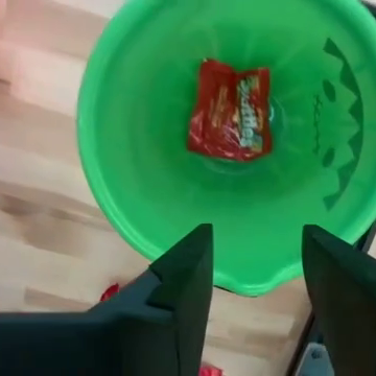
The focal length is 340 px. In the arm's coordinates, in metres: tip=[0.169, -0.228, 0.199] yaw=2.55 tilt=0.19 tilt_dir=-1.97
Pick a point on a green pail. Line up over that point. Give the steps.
Green pail: pixel (340, 198)
Where the gripper would land: (253, 167)
Error right in the picture: about 0.051 m
Error up in the picture: about -0.006 m
Picture right, in the arm's axes = (cos(yaw), sin(yaw)) = (cos(2.55), sin(2.55)) = (-0.830, 0.558)
Picture up, in the arm's axes = (-sin(yaw), cos(yaw)) = (-0.558, -0.830)
Move = error right * picture right + error up * picture up = 0.051 * (-0.830, 0.558) + (-0.006) * (-0.558, -0.830) = (-0.039, 0.033) m
Goal = tip + move = (0.169, -0.228) + (-0.039, 0.033) = (0.130, -0.195) m
Length of the move = sqrt((-0.039)^2 + 0.033^2) = 0.051 m
Lined up already (within 0.02 m)? 0.051 >= 0.02, so no
